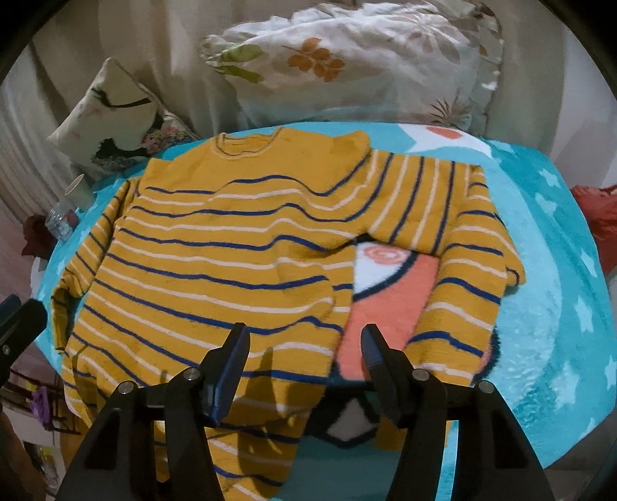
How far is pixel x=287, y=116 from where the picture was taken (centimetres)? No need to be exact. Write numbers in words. Thirty-seven centimetres
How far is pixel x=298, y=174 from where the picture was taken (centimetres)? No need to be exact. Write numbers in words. Twenty-eight centimetres
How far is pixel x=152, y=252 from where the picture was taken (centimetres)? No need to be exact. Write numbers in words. Twenty-six centimetres
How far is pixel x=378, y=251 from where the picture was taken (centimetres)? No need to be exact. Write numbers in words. Twenty-two centimetres
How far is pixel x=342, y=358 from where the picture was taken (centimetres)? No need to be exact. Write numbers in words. Seventeen centimetres
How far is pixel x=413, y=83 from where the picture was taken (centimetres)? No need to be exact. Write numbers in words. Twenty-six centimetres
